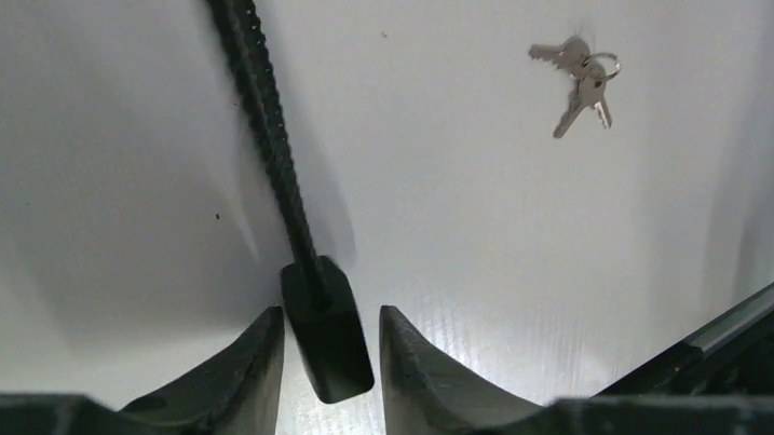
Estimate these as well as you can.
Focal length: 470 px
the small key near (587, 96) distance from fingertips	14.3 cm
